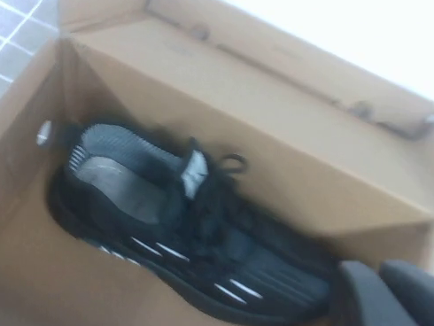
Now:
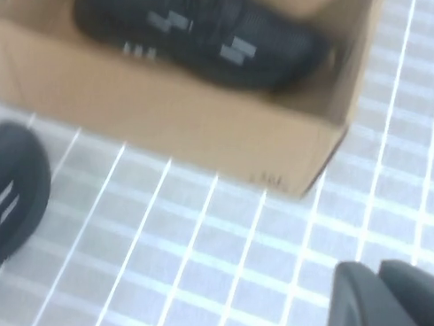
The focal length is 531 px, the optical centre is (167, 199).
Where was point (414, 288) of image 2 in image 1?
on the gripper
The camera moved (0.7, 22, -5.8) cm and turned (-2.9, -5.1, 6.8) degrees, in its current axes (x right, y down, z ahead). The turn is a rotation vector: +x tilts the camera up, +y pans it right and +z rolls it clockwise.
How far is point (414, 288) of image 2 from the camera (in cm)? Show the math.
Match in image 1: it moves with the camera, so can't triangulate
Depth by eye ≈ 10.3 cm
